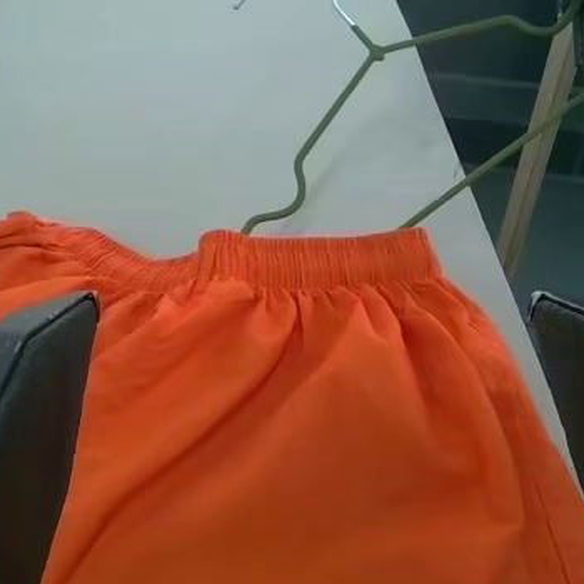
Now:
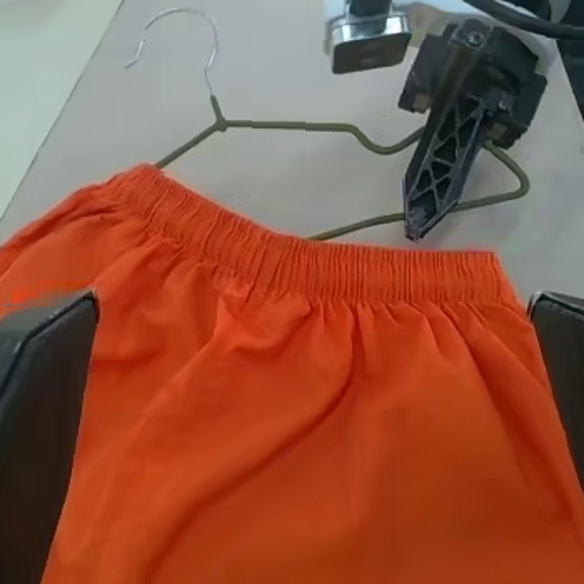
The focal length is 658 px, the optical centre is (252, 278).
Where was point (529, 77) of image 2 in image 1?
moved
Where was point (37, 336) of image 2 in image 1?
on the gripper
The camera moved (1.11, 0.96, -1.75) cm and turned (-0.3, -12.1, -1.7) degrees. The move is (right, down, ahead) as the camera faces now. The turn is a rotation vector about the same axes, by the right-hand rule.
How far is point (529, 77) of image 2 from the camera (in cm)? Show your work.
Same point in image 1: it moved, so can't triangulate
Estimated depth ≈ 32.5 cm
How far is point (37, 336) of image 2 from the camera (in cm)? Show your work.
Same point in image 1: it moves with the camera, so can't triangulate
Estimated depth ≈ 7.9 cm
